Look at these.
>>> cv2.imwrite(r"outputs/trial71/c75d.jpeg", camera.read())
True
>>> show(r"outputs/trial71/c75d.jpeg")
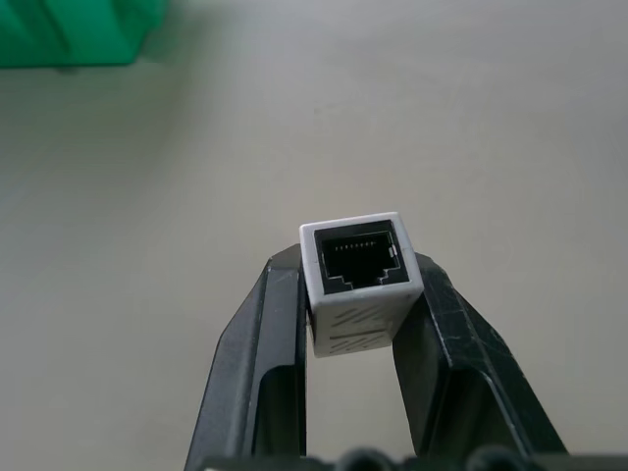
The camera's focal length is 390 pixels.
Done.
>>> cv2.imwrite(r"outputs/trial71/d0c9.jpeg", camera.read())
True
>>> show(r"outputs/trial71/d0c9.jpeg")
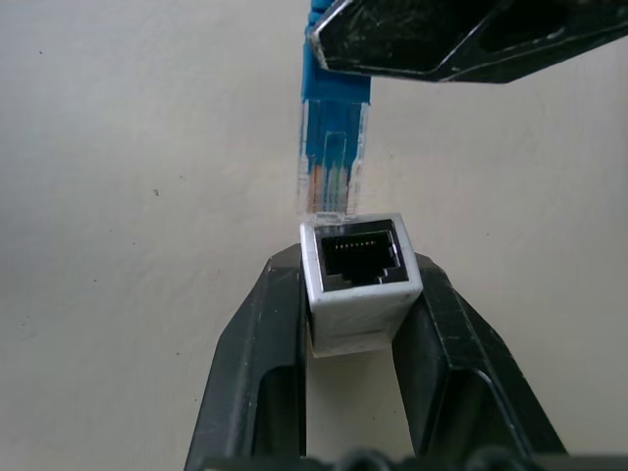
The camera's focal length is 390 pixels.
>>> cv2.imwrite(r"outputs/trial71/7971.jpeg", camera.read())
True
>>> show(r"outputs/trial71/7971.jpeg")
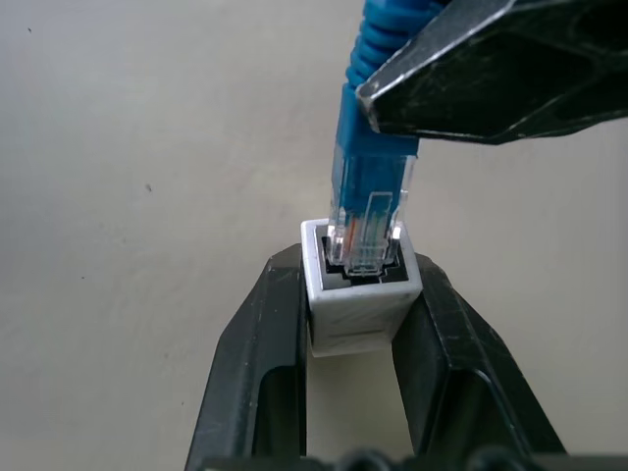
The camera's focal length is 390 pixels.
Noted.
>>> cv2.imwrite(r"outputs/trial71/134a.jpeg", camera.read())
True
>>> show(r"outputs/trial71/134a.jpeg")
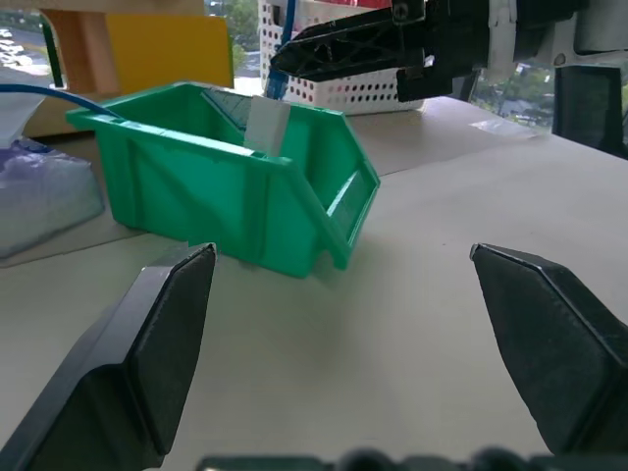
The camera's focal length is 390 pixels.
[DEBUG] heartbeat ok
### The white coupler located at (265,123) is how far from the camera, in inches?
Around 8.6 inches.

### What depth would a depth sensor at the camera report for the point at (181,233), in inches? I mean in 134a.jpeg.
Around 10.1 inches.

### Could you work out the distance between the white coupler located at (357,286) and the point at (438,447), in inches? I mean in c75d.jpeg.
Around 1.2 inches.

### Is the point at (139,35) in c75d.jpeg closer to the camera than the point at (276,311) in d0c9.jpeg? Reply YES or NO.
NO.

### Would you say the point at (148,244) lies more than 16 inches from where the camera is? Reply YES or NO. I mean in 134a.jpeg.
NO.

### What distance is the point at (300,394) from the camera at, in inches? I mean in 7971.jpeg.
Around 2.5 inches.

